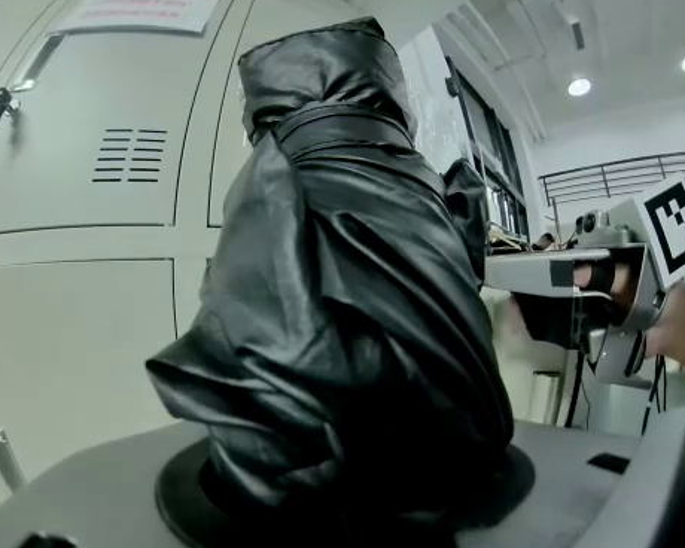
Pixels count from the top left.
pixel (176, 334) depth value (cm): 17.4
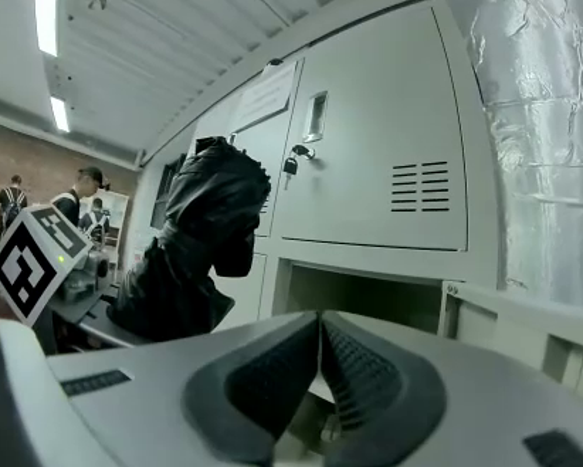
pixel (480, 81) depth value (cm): 21.4
